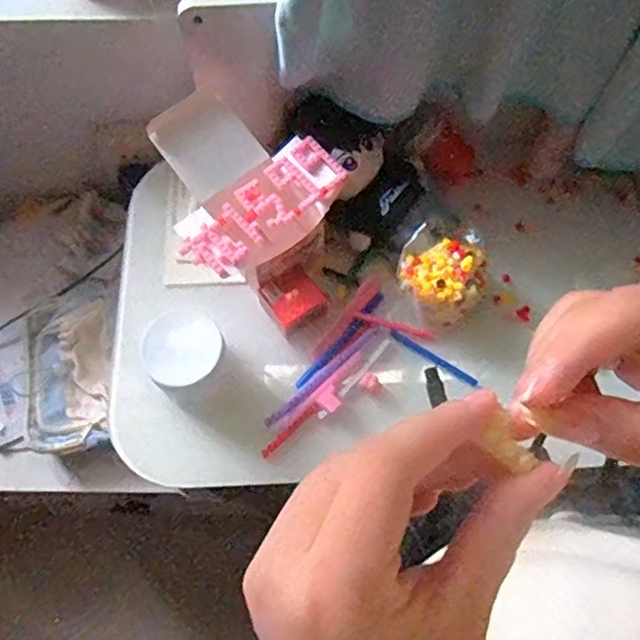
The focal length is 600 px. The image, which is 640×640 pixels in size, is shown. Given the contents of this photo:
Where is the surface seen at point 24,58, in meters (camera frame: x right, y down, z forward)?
(-0.375, -0.332, 0.730)

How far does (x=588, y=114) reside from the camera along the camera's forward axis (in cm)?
61.4

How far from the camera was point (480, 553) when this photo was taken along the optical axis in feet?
0.623

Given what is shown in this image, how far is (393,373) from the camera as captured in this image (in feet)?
2.057

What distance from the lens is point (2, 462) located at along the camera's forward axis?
75.7 centimetres

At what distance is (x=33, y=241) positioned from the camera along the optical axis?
83.9cm

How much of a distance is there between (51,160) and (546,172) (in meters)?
0.643

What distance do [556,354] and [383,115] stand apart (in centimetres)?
48.1

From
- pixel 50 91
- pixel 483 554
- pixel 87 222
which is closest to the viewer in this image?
pixel 483 554

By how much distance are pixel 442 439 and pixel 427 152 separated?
1.705 ft

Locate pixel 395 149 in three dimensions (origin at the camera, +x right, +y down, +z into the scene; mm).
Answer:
(83, -187, 642)

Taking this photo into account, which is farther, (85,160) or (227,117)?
(85,160)

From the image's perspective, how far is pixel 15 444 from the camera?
0.760 metres

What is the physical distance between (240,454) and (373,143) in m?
0.350

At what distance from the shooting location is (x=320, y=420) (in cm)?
61.1

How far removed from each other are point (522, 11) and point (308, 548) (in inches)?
21.94

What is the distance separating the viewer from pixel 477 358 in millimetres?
640

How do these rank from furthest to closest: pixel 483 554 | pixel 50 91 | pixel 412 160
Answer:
pixel 50 91, pixel 412 160, pixel 483 554

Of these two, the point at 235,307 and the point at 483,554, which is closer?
the point at 483,554

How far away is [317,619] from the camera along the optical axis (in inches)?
6.56

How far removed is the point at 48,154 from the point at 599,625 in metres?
0.805

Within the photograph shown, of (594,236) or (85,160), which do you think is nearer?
(594,236)

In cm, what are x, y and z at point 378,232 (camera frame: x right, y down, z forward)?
(6.4, -9.6, 64.8)
